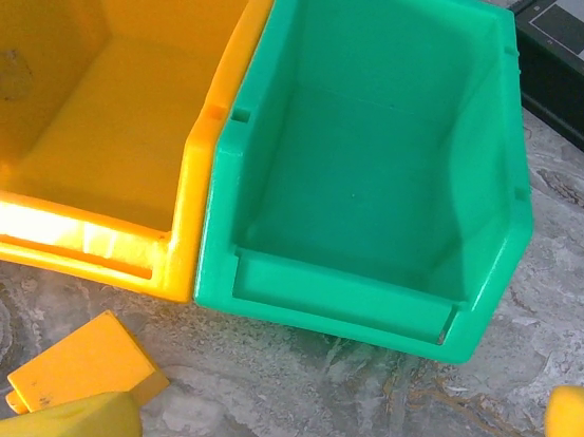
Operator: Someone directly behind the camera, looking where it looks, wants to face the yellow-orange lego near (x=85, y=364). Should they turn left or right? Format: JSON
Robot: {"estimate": "left"}
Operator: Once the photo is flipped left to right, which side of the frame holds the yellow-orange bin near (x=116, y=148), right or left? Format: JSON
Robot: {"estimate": "right"}
